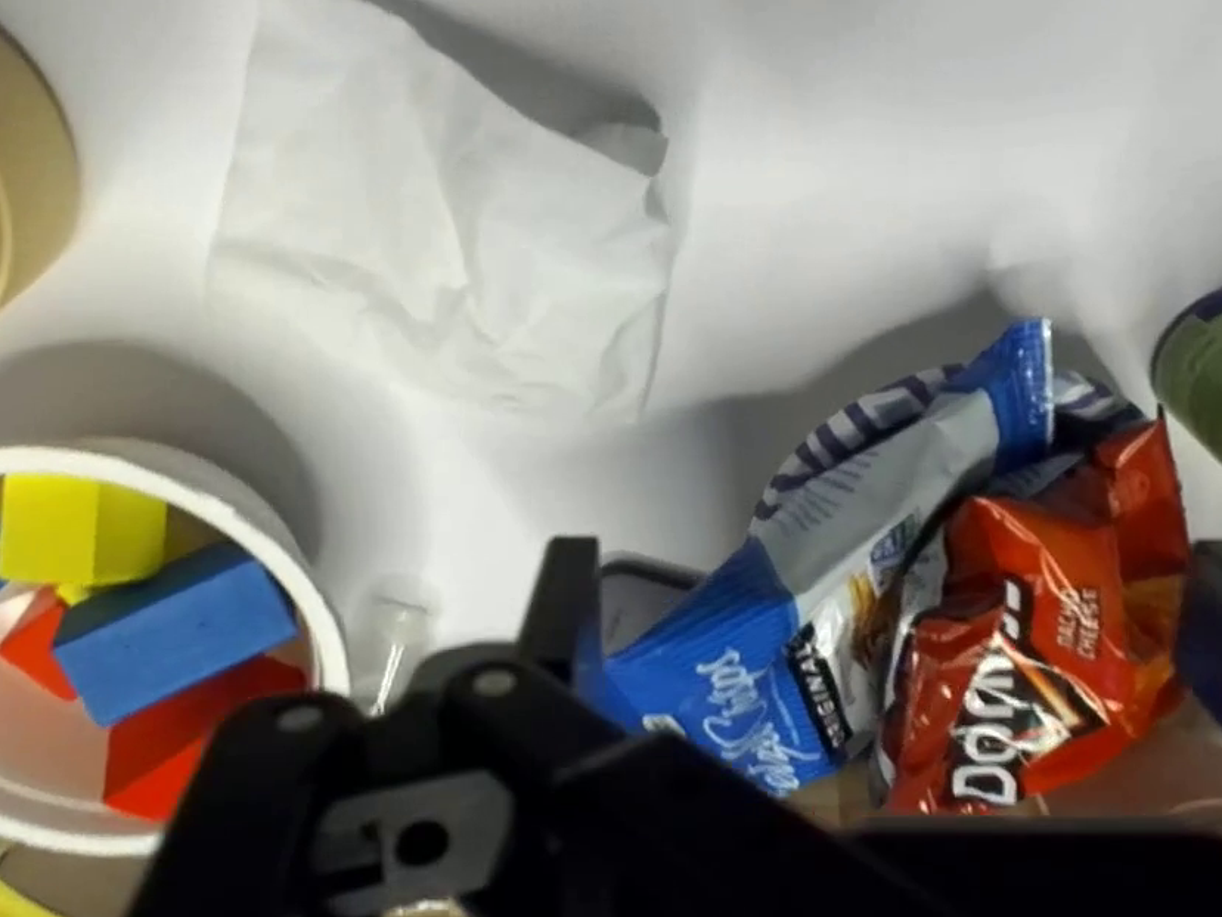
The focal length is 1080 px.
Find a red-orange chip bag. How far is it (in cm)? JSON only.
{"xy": [1030, 687], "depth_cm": 30.9}
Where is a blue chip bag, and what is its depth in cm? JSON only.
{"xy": [741, 675], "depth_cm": 29.9}
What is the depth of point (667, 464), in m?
0.378
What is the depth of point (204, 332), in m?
0.338
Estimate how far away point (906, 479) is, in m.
0.300
